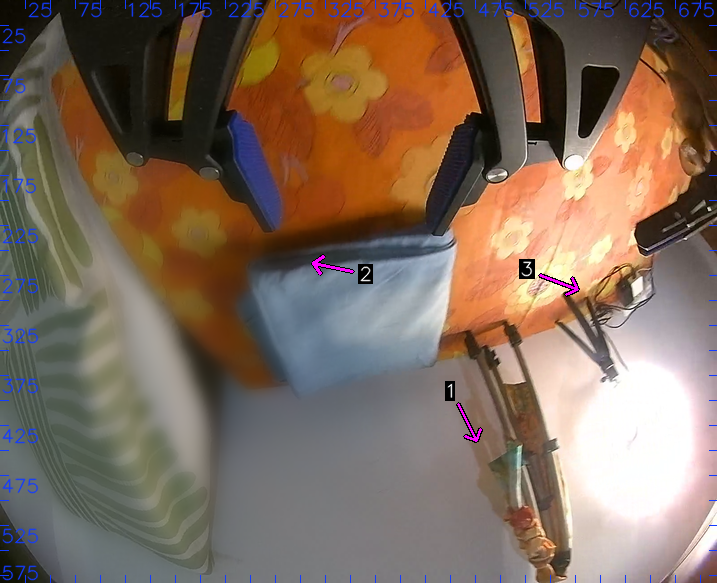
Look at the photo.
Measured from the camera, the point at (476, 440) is 17.7 in away.
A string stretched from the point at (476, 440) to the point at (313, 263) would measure 17.8 in.
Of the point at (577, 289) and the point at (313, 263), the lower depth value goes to the point at (313, 263).
